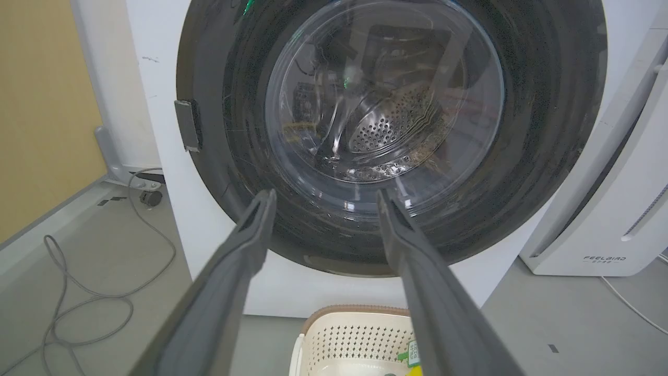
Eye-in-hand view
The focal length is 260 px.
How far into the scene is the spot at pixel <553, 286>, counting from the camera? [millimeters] About 731 mm
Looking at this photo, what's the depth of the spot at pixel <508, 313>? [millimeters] About 651 mm
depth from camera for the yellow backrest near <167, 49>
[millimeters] Not in frame
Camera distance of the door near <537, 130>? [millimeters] About 306 mm
